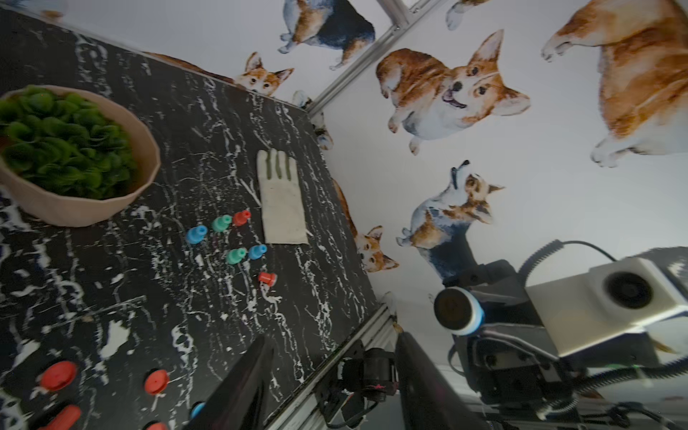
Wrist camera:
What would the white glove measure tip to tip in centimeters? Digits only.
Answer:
24.4
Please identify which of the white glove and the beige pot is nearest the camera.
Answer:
beige pot
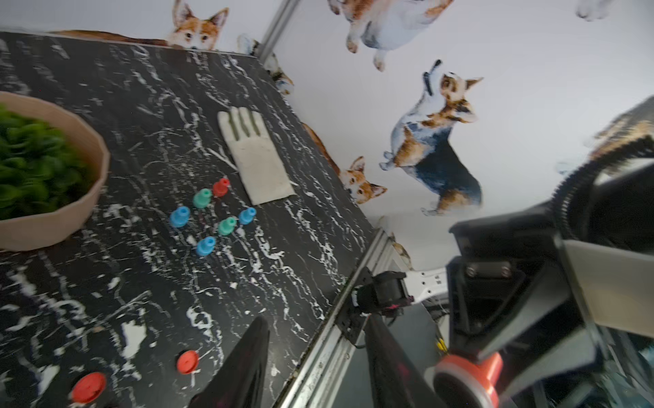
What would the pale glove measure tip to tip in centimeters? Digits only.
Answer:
24.6
